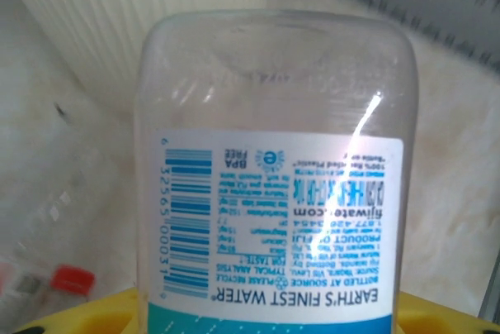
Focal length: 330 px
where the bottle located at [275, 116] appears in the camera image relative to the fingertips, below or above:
above
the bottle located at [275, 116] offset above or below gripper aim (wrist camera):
58 millimetres up
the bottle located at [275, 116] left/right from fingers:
2 millimetres right
